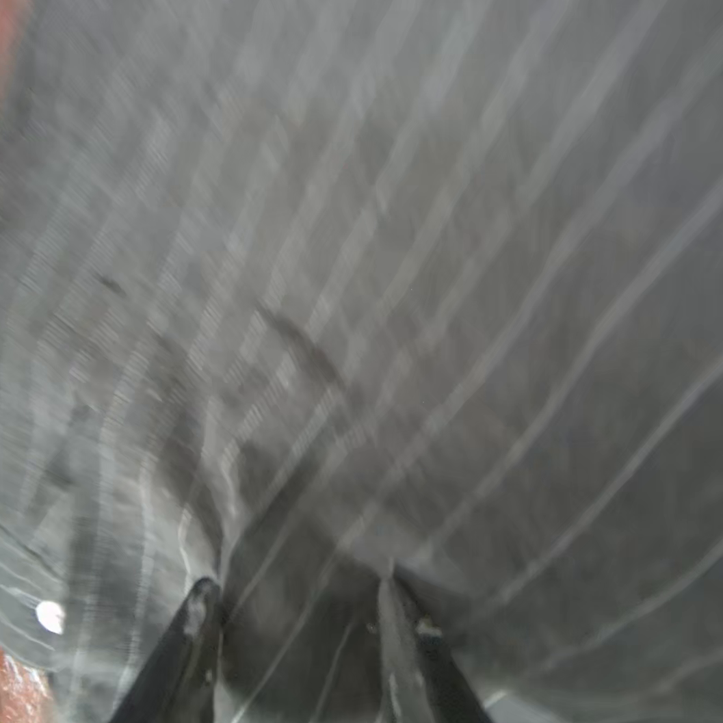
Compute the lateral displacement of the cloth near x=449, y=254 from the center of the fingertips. right by 30 mm
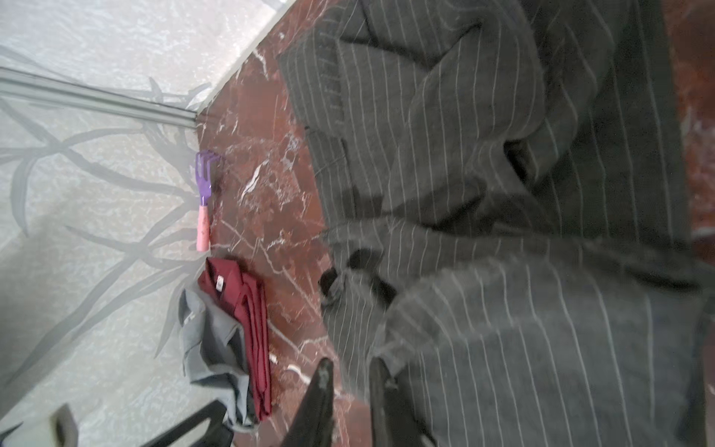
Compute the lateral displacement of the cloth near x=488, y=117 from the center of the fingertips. right by 99 mm
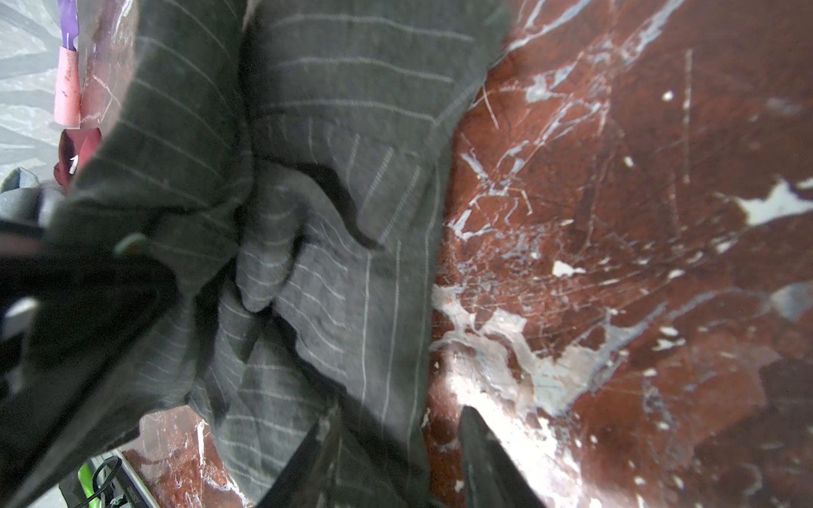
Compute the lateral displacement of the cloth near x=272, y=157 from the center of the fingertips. left by 49 mm
